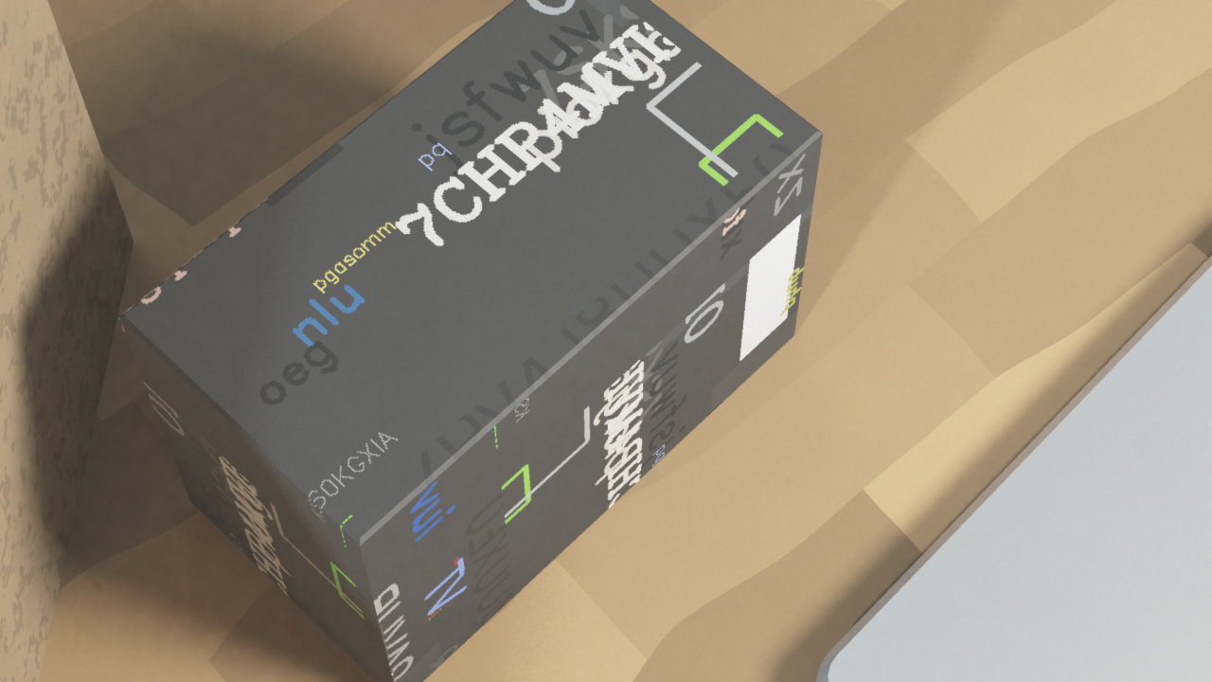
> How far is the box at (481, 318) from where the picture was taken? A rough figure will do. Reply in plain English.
The depth is 16 inches.
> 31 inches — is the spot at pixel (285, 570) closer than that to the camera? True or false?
true
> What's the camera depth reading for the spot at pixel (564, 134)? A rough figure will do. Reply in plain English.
The spot at pixel (564, 134) sits about 17 inches away.
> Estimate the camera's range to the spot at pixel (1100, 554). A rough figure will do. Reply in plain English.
I'd say 18 inches.
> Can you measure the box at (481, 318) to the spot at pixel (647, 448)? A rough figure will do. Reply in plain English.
3 inches or so.
